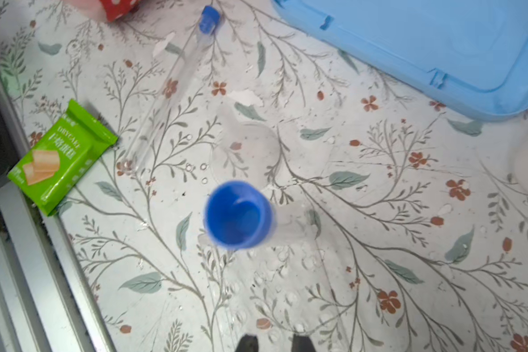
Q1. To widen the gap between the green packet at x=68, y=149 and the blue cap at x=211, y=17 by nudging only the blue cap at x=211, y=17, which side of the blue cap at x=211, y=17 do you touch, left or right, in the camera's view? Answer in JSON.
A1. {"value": "left"}

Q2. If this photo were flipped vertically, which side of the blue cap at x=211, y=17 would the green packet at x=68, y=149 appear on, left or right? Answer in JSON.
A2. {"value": "left"}

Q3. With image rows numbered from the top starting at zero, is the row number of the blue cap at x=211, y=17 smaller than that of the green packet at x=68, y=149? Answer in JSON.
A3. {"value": "yes"}

